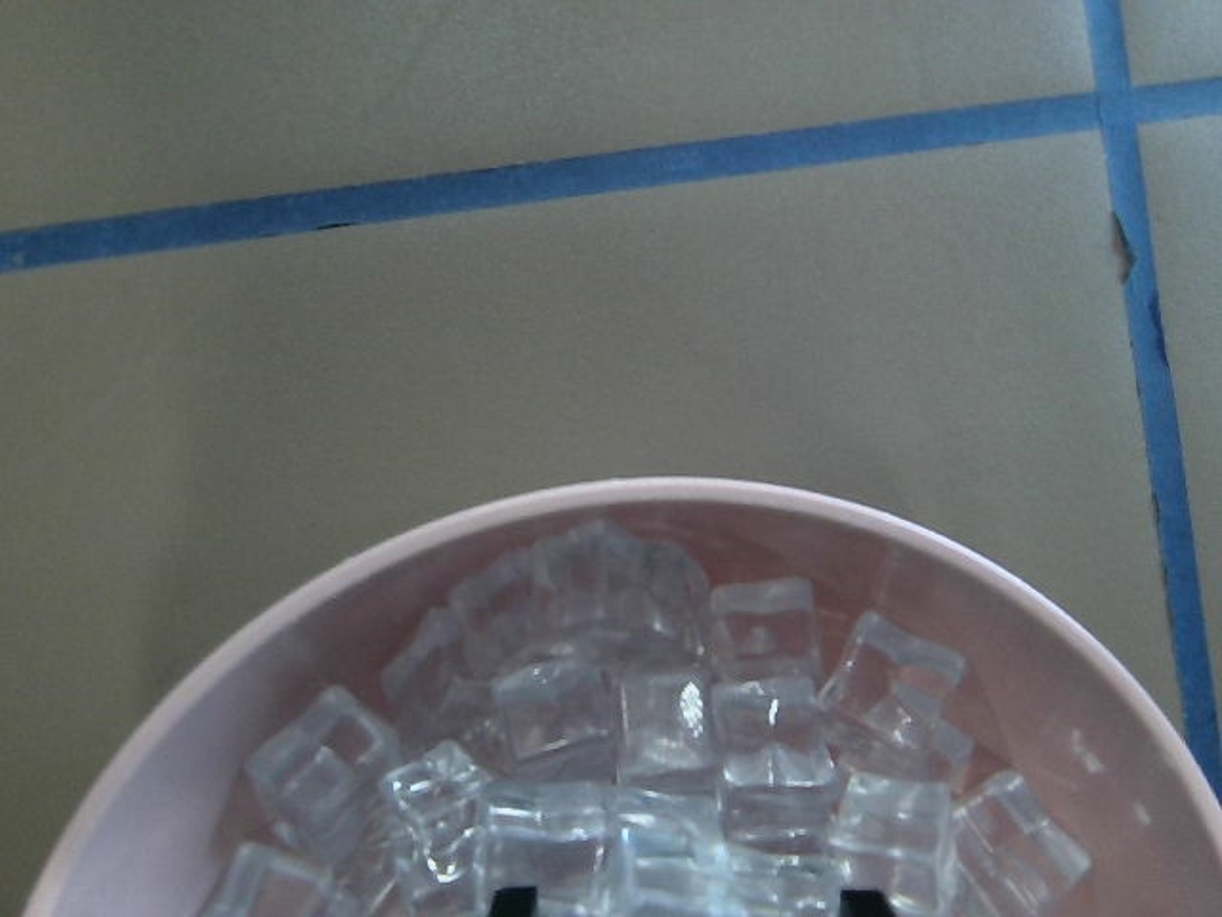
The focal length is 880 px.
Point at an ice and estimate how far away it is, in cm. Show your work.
Location: (760, 625)
Endpoints: (707, 630), (815, 627)
Apparent span = √((815 - 707)² + (630 - 627)²) = 108 px
True span ≈ 2.3 cm
Distance = focal length · true span / apparent span = 880 · 2.3 / 108 = 18.7 cm
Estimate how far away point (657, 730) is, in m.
0.177
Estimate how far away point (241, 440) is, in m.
0.225
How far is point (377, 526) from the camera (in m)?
0.227
